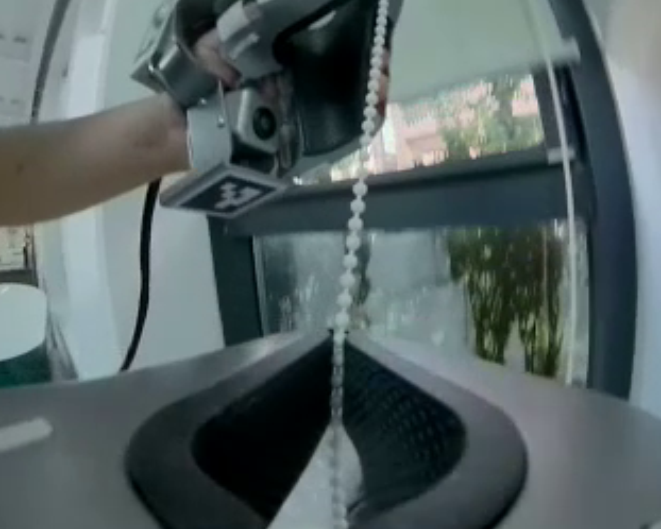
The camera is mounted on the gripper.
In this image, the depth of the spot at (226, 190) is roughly 0.179m.
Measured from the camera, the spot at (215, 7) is 0.141m away.
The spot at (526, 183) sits 0.348m from the camera.
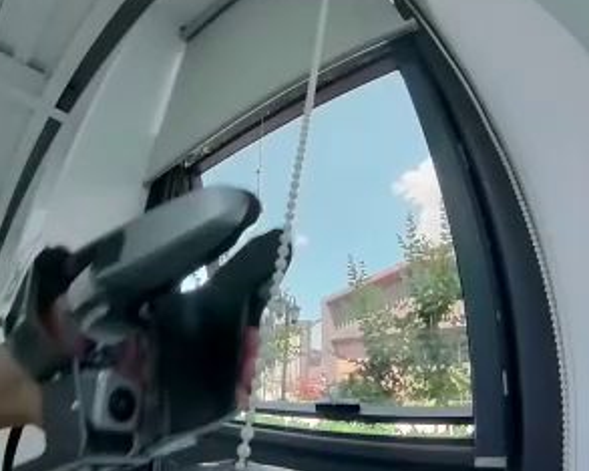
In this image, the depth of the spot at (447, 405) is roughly 0.541m.
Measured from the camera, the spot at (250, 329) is 0.160m away.
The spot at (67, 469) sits 0.092m from the camera.
